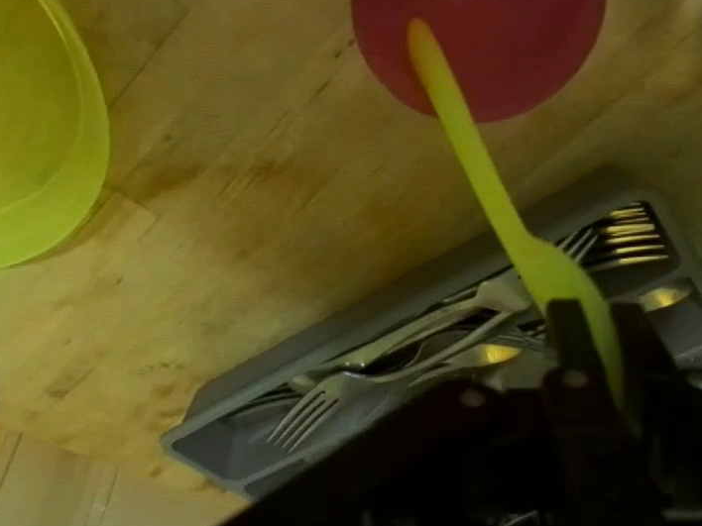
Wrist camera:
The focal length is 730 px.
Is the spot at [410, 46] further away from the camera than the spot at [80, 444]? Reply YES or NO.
NO
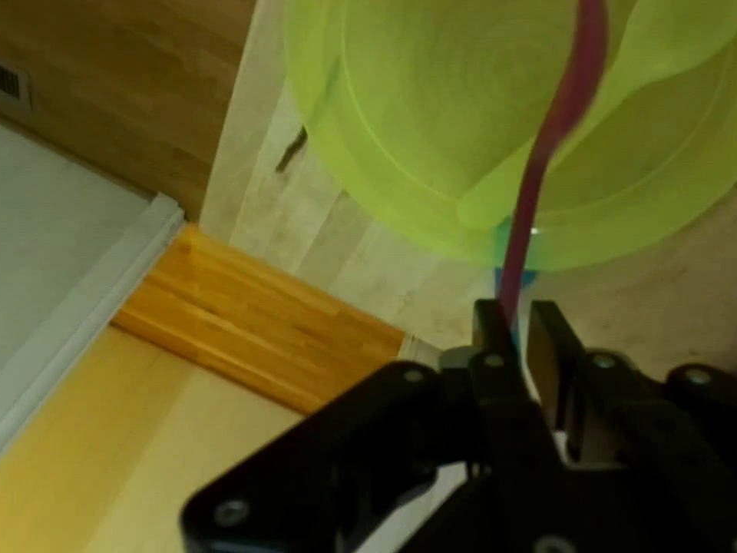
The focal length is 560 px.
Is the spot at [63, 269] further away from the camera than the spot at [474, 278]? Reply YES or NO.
YES
